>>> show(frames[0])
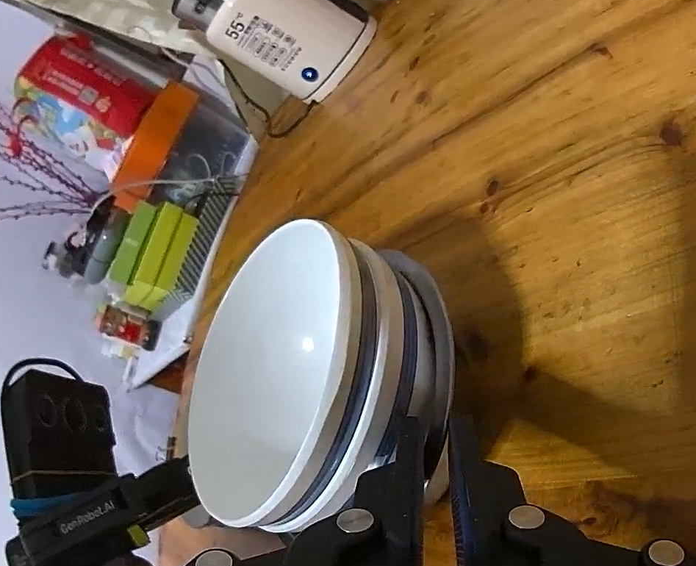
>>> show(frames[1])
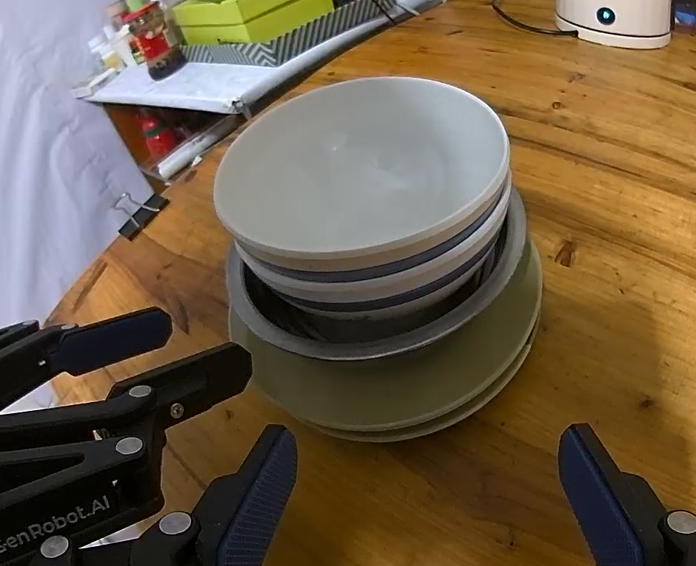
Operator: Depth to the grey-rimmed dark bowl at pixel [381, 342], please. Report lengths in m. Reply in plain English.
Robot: The grey-rimmed dark bowl at pixel [381, 342] sits about 0.151m away.
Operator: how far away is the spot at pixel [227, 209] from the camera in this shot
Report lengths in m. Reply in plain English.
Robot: Its depth is about 0.155m.
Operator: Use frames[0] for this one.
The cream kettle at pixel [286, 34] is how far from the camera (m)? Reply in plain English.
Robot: It's roughly 0.468m from the lens.
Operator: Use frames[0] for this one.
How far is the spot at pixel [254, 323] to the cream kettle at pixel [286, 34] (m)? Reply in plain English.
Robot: My estimate is 0.412m.
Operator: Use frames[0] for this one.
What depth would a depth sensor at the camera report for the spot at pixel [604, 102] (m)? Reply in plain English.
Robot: 0.162m or so.
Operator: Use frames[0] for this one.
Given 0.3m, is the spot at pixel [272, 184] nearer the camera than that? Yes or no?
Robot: no
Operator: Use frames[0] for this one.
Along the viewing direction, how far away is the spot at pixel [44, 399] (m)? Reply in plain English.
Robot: About 0.211m.
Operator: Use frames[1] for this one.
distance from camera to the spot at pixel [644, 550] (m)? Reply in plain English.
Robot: It's 0.056m away.
